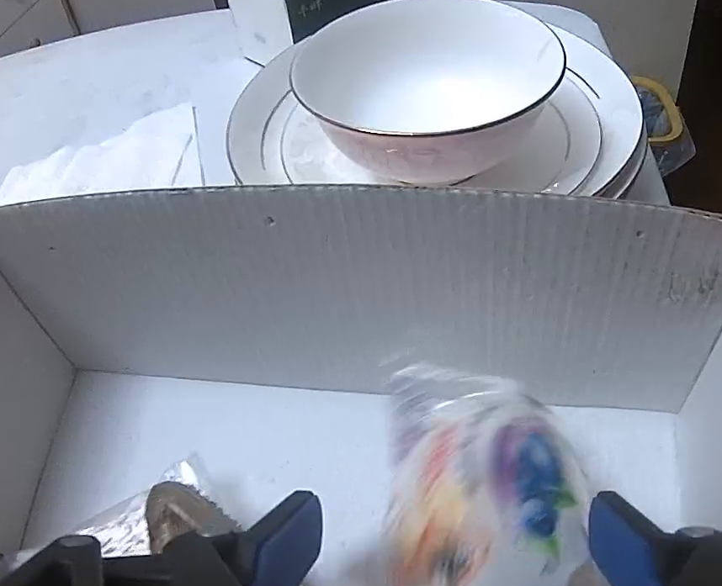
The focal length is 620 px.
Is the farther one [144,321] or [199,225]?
[144,321]

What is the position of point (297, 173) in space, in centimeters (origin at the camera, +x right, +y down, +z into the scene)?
(-3.0, -5.6, 29.0)

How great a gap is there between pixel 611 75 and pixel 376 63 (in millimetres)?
119

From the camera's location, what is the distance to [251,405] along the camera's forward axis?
259mm

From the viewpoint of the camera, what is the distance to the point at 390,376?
23.9 centimetres

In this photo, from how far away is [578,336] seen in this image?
0.20 metres

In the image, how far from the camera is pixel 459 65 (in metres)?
0.28

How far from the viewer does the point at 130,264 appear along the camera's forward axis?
215 millimetres

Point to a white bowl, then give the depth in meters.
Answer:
[431, 87], 0.284 meters

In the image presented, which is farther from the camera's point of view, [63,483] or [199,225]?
[63,483]

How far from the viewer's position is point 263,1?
1.241ft

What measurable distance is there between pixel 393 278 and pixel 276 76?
189 mm

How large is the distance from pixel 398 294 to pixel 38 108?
441 millimetres

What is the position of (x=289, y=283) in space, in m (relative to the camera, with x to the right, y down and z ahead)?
(-0.024, -0.003, 0.208)

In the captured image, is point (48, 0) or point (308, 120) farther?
point (48, 0)

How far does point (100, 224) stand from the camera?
202mm

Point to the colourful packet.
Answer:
[478, 496]

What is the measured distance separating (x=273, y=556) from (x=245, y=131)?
0.24 metres

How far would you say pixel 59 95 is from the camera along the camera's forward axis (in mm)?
486
